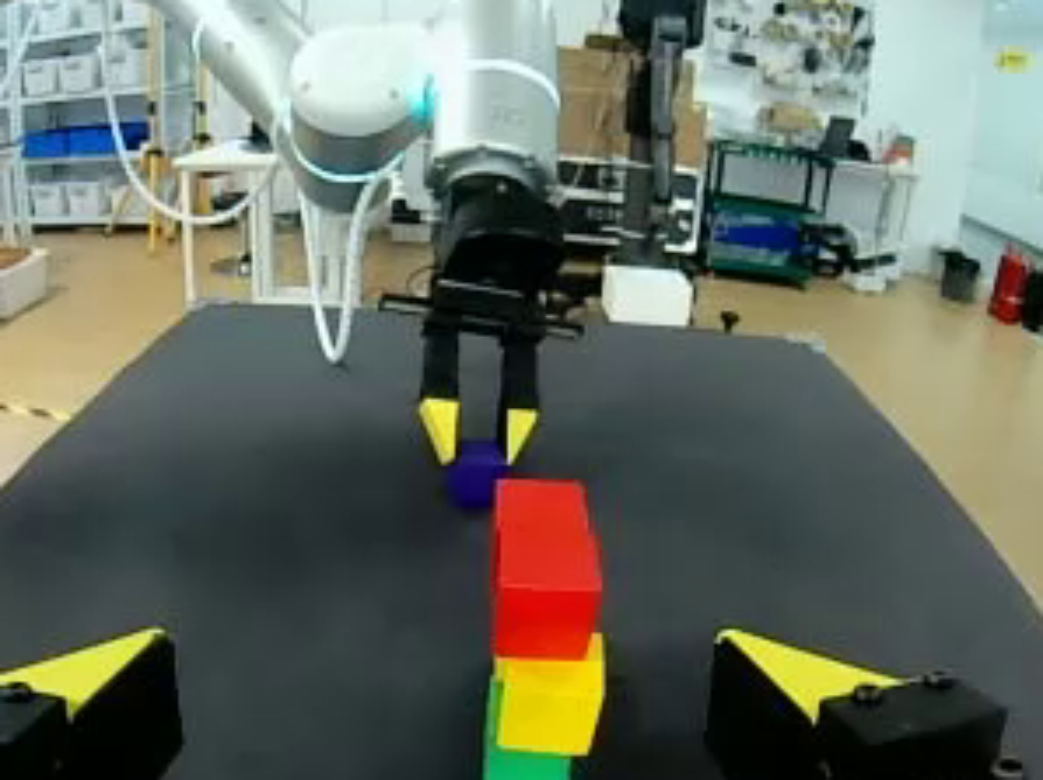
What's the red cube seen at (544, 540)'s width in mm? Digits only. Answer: 32
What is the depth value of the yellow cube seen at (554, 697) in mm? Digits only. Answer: 208
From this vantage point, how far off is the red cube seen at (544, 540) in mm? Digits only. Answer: 229
